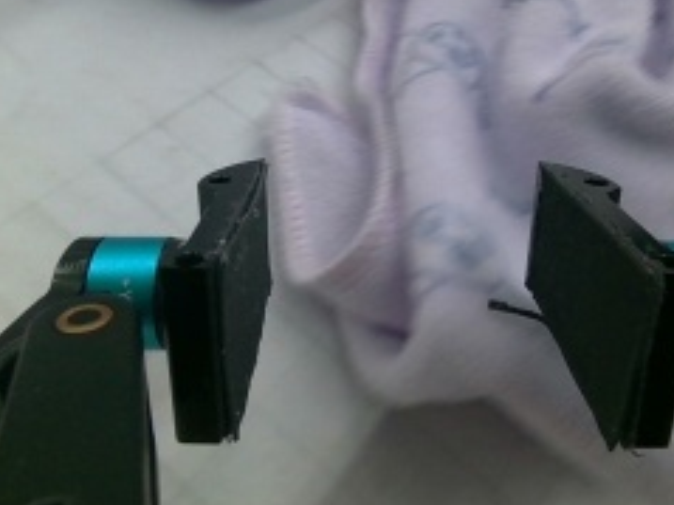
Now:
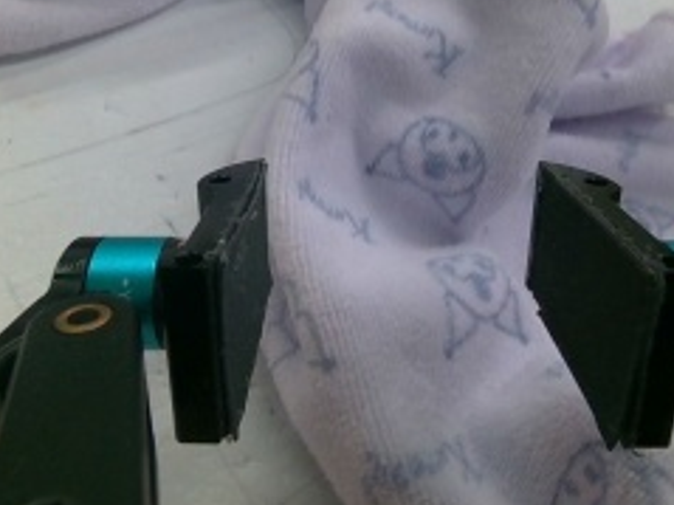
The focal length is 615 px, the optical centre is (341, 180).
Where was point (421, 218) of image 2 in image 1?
hidden
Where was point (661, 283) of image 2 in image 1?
on the gripper
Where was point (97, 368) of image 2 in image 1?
on the gripper
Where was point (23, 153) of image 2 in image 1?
out of view
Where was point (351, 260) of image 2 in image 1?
out of view
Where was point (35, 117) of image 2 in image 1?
out of view
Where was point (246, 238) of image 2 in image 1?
on the gripper
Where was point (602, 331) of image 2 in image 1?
on the gripper
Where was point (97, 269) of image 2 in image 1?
on the gripper
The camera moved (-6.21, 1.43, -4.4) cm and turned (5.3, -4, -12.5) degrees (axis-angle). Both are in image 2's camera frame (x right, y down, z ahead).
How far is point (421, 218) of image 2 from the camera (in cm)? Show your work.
Match in image 1: hidden, so can't triangulate
Depth by eye ≈ 14.8 cm
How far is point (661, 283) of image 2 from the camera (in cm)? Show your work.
Match in image 1: it moves with the camera, so can't triangulate
Depth by eye ≈ 6.9 cm
